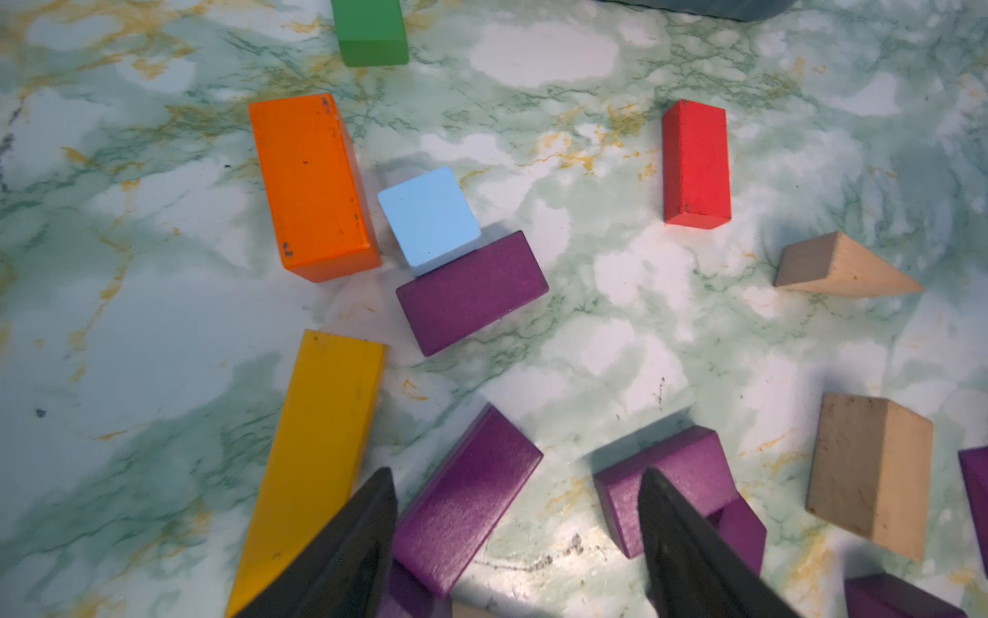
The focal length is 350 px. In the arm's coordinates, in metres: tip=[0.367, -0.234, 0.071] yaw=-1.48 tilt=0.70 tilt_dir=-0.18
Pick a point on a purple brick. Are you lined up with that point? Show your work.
Purple brick: at (464, 502)
Going straight down, the gripper lands at: (486, 448)
Error right in the picture ≈ -0.008 m
Error up in the picture ≈ -0.018 m
Picture right, in the arm's axes = (cos(yaw), sin(yaw)) = (cos(-1.48), sin(-1.48)) = (0.091, -0.996)
Picture up, in the arm's axes = (-sin(yaw), cos(yaw)) = (0.996, 0.091)
Move = error right × picture right + error up × picture up = -0.008 × (0.091, -0.996) + (-0.018) × (0.996, 0.091) = (-0.019, 0.006) m
Target = tip + move = (0.367, -0.234) + (-0.019, 0.006) = (0.348, -0.228) m
Distance to move = √((-0.019)² + 0.006²) = 0.01992 m
Lined up (within 0.02 m)? 0.01992 < 0.02, so yes
